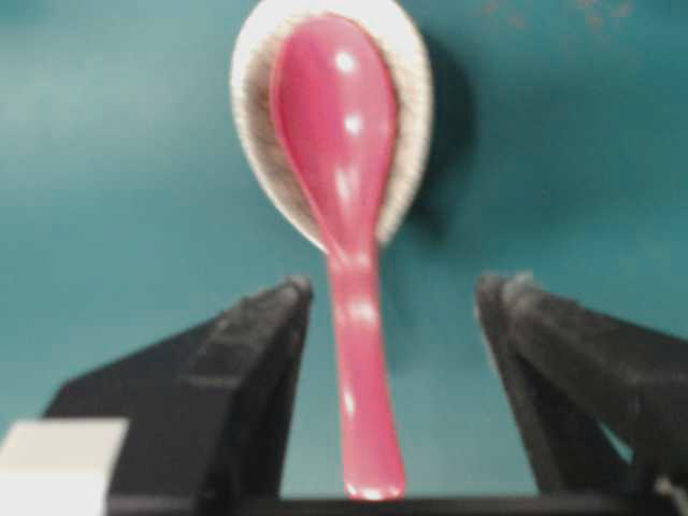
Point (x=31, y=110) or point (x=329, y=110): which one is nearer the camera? Point (x=329, y=110)
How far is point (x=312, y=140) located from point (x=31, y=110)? 117 millimeters
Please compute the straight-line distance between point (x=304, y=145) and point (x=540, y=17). 94 millimeters
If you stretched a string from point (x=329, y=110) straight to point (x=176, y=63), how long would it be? 69 millimeters
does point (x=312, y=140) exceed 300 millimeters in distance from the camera No
